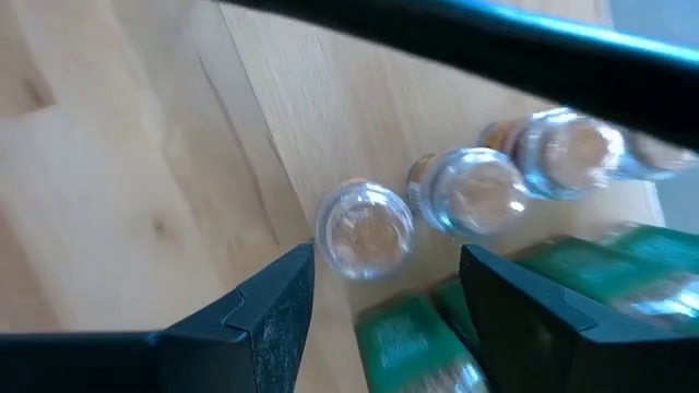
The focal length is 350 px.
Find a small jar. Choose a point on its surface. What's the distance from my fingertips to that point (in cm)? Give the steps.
Where the fingertips would meet: pixel (390, 258), depth: about 10.9 cm
Small jar: pixel (466, 191), depth: about 13.7 cm
Forward = object depth - fingertip depth = 13.7 - 10.9 = 2.8 cm
Right of the fingertips: about 3.3 cm
Down from the fingertips: about -2.1 cm
Distance = sqrt(forward^2 + right^2 + down^2) = sqrt(2.8^2 + 3.3^2 + (-2.1)^2) = 4.8 cm
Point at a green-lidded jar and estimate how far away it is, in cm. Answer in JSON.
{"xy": [416, 356], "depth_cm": 13.2}
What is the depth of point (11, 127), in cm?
20.8
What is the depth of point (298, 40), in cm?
17.8
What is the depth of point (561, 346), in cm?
6.1
